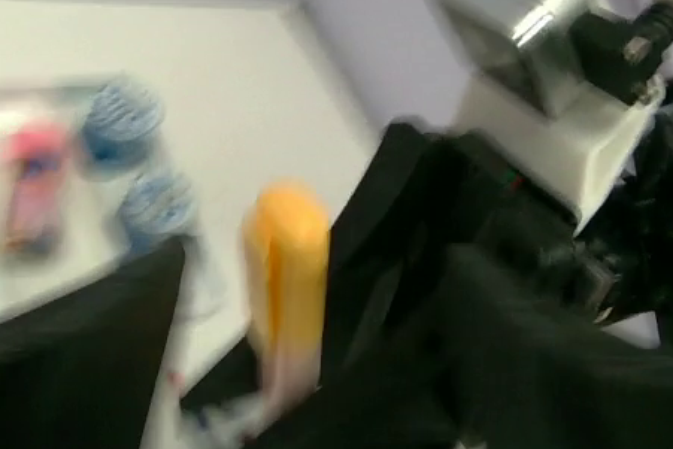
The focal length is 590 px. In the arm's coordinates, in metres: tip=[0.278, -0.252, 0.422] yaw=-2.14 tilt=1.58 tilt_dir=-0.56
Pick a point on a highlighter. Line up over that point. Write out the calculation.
Highlighter: pixel (285, 230)
Going straight down, the gripper lands at: (316, 252)
Gap right in the image ≈ -0.013 m
Gap up in the image ≈ -0.004 m
Image right, in the arm's axes = (cos(yaw), sin(yaw)) = (cos(-2.14), sin(-2.14)) = (-0.539, -0.842)
Image up, in the arm's axes = (-sin(yaw), cos(yaw)) = (0.842, -0.539)
Move = gap right · image right + gap up · image up = -0.013 · (-0.539, -0.842) + (-0.004) · (0.842, -0.539) = (0.004, 0.013) m
Target = tip + move = (0.278, -0.252) + (0.004, 0.013) = (0.282, -0.239) m
Length of the move = √(0.004² + 0.013²) = 0.014 m
Lined up already (within 0.02 m)? 0.014 < 0.02, so yes
